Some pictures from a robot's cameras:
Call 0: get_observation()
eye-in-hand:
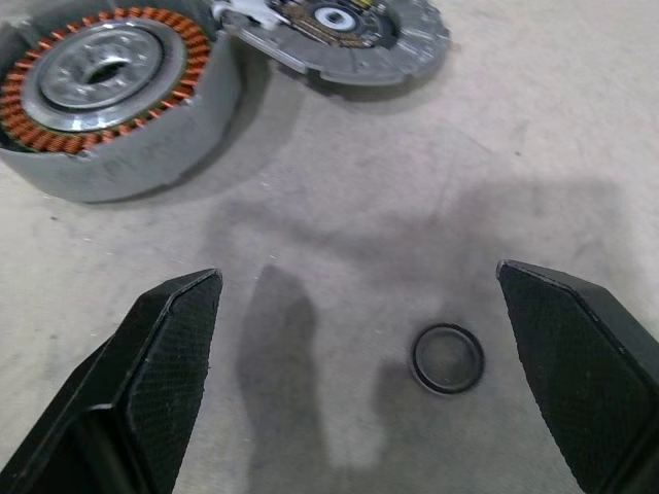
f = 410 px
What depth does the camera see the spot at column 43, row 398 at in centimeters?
11.1
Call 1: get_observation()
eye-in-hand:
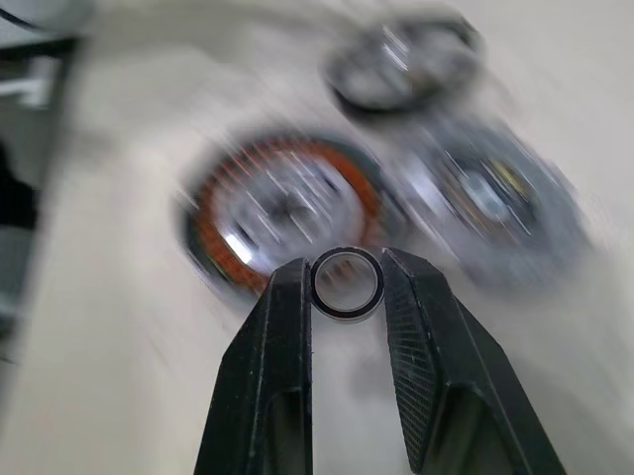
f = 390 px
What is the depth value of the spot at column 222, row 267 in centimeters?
15.6
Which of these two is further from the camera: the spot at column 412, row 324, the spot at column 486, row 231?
spot at column 486, row 231
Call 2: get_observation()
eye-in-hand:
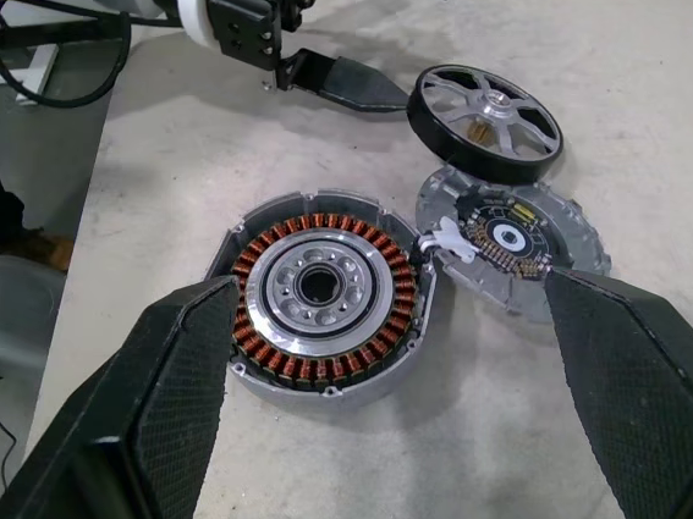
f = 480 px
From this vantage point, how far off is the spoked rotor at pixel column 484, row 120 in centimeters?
23.9
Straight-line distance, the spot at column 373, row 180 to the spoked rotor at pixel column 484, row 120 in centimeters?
6.4
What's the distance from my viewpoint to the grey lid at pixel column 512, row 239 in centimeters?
21.5
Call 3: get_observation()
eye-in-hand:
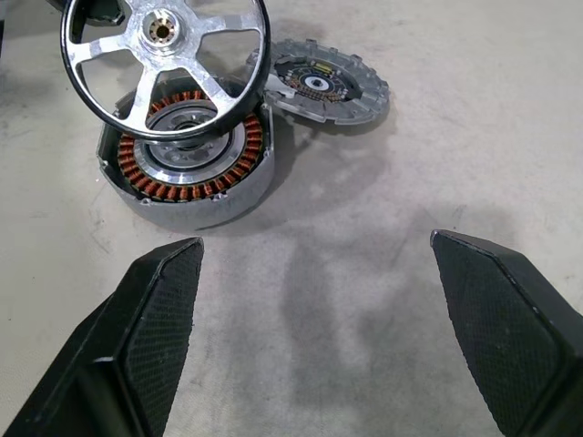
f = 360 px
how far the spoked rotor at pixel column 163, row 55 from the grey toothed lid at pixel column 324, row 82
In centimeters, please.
10.0
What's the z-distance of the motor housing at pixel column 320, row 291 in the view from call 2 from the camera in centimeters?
19.4
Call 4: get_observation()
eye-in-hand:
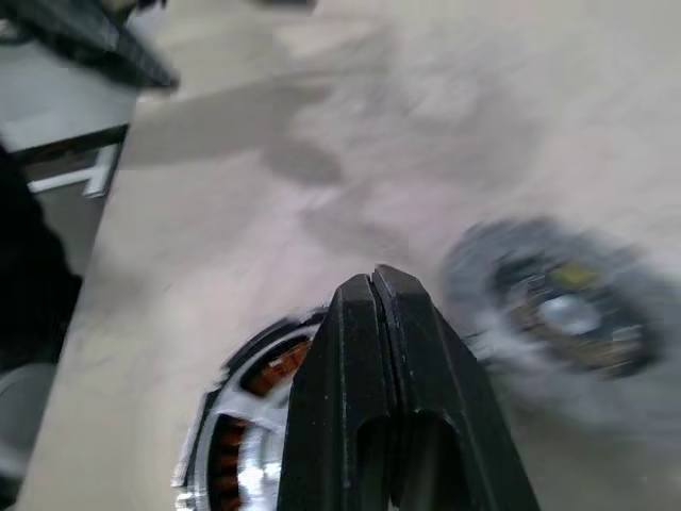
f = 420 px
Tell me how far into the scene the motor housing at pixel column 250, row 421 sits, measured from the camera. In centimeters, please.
12.7
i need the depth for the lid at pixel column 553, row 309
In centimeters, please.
13.9
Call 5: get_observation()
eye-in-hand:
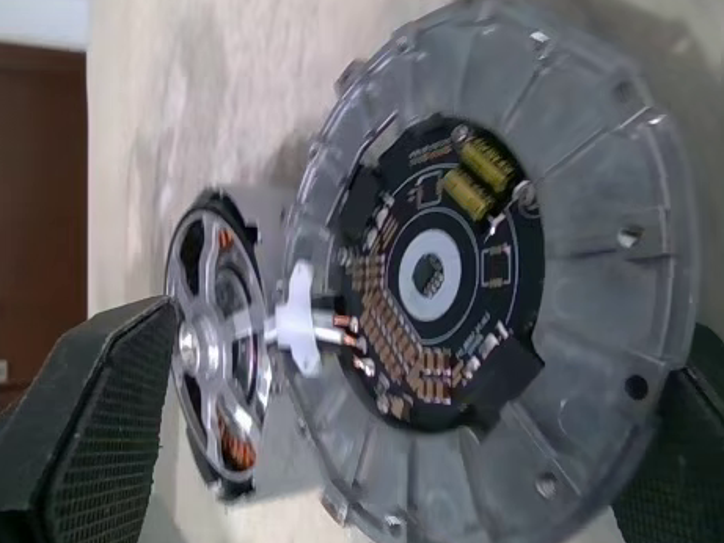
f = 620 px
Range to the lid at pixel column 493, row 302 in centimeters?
9.7
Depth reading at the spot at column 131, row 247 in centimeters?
41.3
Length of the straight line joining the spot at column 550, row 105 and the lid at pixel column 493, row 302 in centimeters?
3.0
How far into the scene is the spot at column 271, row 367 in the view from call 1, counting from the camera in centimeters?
6.4
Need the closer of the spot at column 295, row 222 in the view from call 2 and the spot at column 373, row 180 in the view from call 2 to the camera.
spot at column 295, row 222 in the view from call 2
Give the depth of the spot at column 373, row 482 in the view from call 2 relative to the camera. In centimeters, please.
17.3
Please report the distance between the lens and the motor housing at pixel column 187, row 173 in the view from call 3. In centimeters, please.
16.6
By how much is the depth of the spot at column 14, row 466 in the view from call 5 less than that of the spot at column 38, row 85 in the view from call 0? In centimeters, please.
8.0
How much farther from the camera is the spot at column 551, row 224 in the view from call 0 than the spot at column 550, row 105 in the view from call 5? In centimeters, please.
4.3
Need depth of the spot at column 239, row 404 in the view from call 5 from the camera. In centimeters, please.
16.3
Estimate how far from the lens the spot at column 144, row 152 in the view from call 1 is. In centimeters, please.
21.9
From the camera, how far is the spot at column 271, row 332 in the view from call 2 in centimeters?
18.1
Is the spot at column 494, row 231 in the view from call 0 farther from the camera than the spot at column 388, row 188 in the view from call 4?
No
